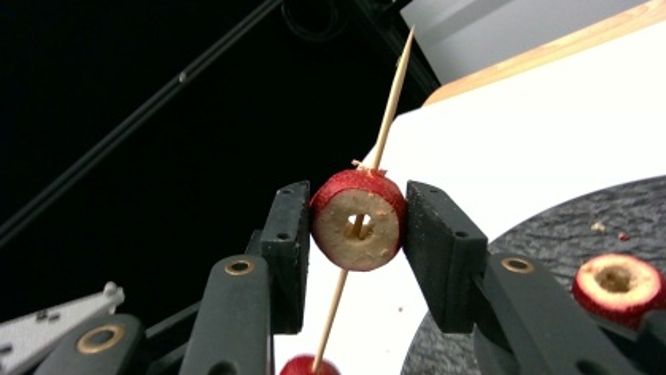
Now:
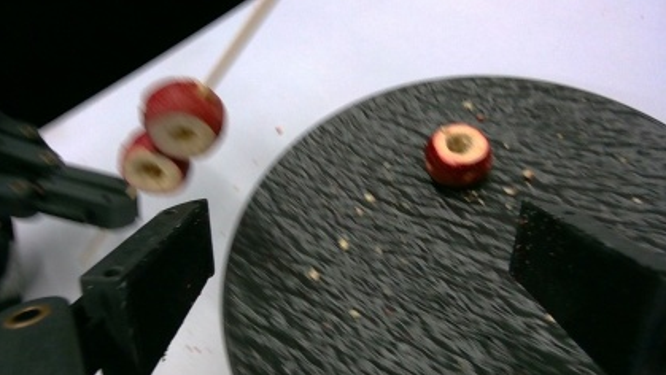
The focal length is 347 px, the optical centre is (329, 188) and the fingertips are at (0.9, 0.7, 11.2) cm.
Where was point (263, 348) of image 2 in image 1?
out of view
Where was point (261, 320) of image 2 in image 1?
out of view
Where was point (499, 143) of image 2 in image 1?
[663, 259]
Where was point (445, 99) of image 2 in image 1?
[565, 228]
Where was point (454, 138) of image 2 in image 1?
[605, 274]
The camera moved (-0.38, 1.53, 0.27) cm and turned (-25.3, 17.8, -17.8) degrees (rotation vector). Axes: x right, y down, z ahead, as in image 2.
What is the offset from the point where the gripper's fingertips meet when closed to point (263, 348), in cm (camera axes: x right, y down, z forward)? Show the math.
In image 1: out of view, so can't triangulate
Estimated depth ~ 14.3 cm
Right of the camera = (x - centre x) * depth / focal length = (263 - 329) * 14.3 / 347 = -2.7 cm
Down from the camera = (y - centre y) * depth / focal length = (348 - 188) * 14.3 / 347 = 6.6 cm
From the fingertips = (right, down, depth) - fingertips = (-2.7, 6.6, 14.3) - (0.9, 0.7, 11.2) = (-3.6, 5.9, 3.1) cm
Would closing now pinch that exact spot? no
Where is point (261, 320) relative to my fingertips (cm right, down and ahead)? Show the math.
In image 1: out of view, so can't triangulate
Estimated depth ~ 15.2 cm
Right of the camera = (x - centre x) * depth / focal length = (261 - 329) * 15.2 / 347 = -3.0 cm
Down from the camera = (y - centre y) * depth / focal length = (320 - 188) * 15.2 / 347 = 5.8 cm
From the fingertips = (right, down, depth) - fingertips = (-3.0, 5.8, 15.2) - (0.9, 0.7, 11.2) = (-3.9, 5.1, 4.0) cm
Would closing now pinch that exact spot? no
